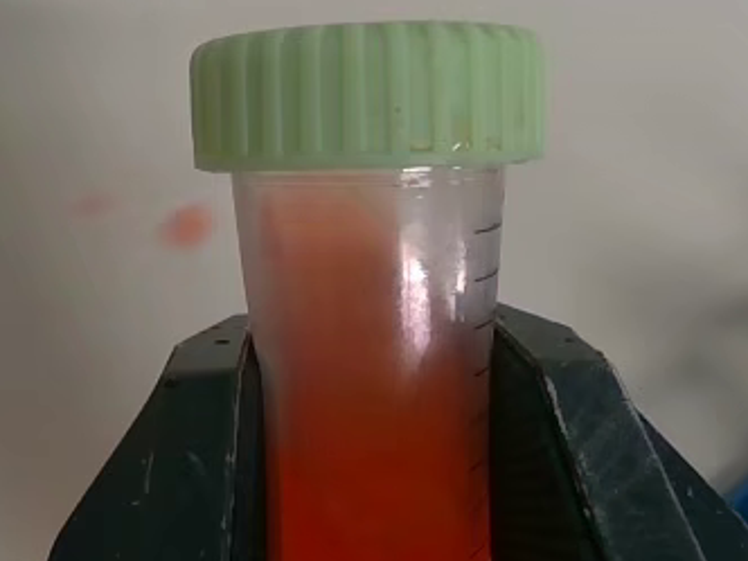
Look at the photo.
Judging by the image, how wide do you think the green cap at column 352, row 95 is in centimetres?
1.2
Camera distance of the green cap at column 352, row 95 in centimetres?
7.5
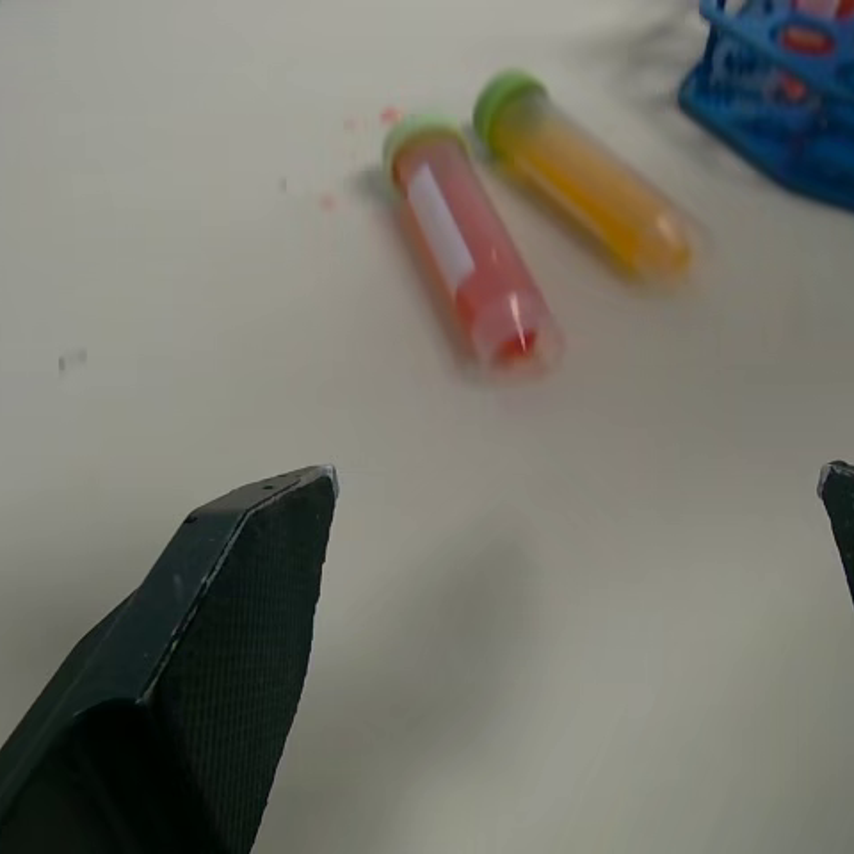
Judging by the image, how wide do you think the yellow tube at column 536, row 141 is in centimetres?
3.0
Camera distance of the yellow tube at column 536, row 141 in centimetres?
28.0
